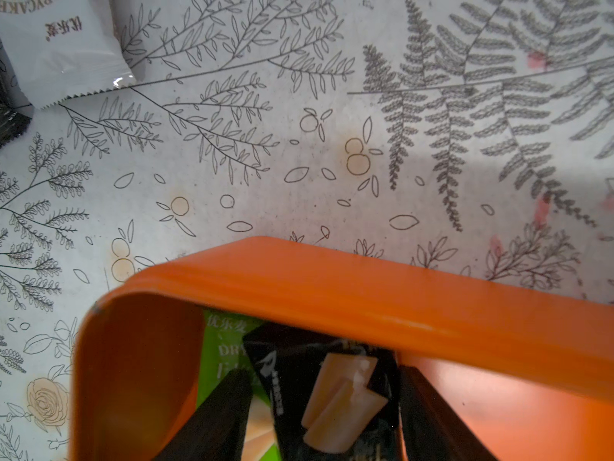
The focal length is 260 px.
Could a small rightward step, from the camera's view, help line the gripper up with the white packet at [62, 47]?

no

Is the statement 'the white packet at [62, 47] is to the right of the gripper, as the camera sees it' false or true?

false

